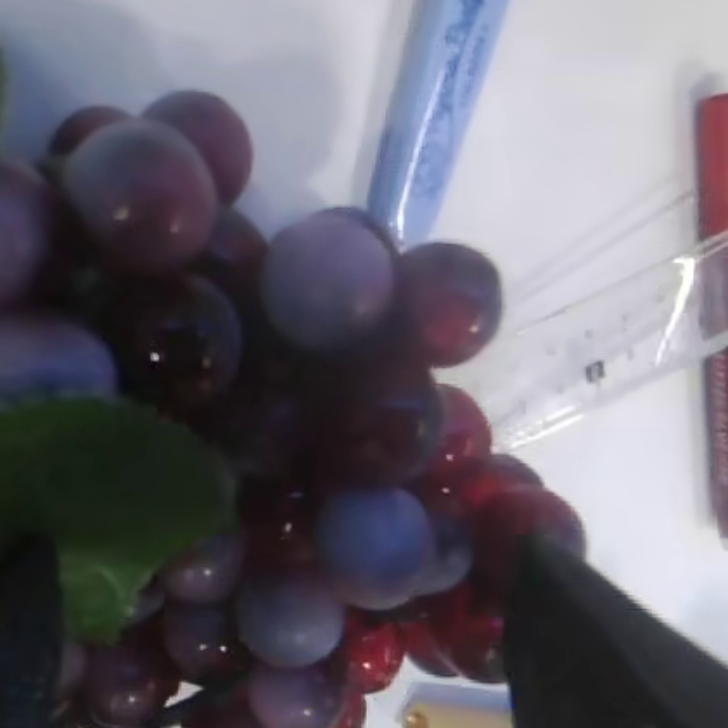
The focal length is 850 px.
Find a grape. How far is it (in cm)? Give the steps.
Pixel: (204, 118)
Endpoints: (173, 94), (248, 177)
Size in the image = sqrt((248 - 173)^2 + (177 - 94)^2) = 112 px
Physical size ≈ 1.6 cm
Distance from the camera = focal length * physical size / size in the image = 850 * 1.6 / 112 = 12.1 cm
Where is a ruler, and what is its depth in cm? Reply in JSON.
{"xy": [632, 334], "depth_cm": 21.0}
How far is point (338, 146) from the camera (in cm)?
16.5
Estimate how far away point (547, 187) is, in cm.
19.0
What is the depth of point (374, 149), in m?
0.17
